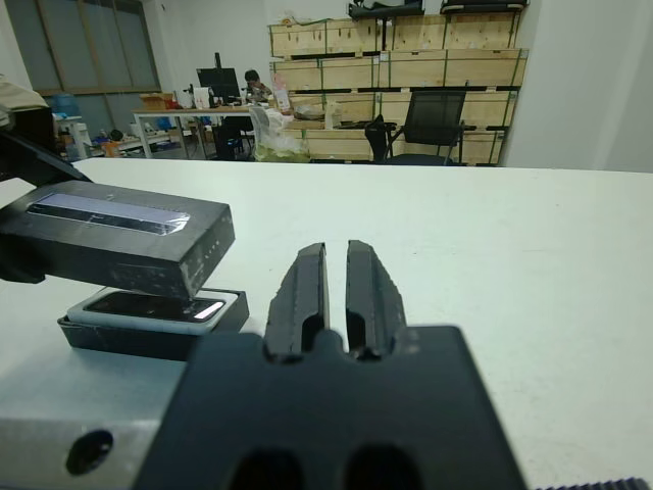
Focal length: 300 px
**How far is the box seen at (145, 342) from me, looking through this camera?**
About 18.5 cm

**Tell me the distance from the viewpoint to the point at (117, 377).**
About 17.8 cm

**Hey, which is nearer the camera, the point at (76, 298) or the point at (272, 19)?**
The point at (76, 298)

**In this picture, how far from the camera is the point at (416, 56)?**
About 224.0 cm

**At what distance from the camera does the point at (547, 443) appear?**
About 13.8 cm

